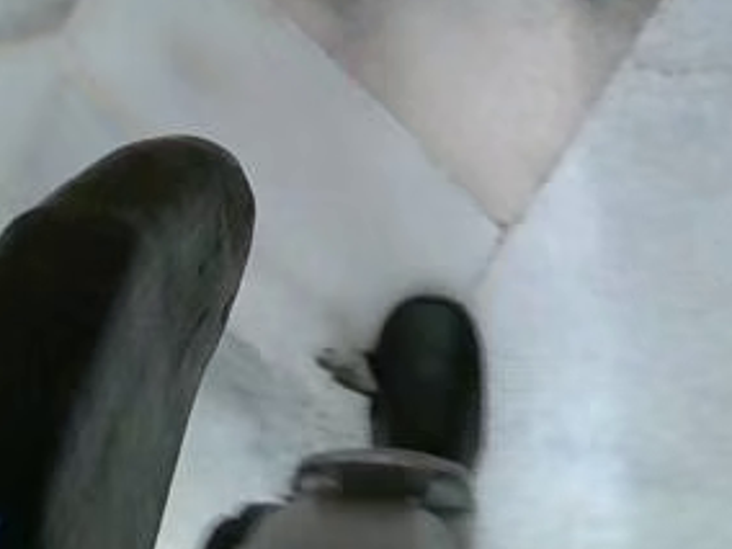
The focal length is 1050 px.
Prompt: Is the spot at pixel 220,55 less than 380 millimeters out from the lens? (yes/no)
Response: No.

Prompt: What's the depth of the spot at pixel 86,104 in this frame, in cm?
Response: 65.9 centimeters.

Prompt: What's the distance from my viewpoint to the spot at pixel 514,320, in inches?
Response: 25.5 inches.

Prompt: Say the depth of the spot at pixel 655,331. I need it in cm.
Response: 63.8 centimeters.

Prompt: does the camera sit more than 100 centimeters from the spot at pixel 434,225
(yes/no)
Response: No.

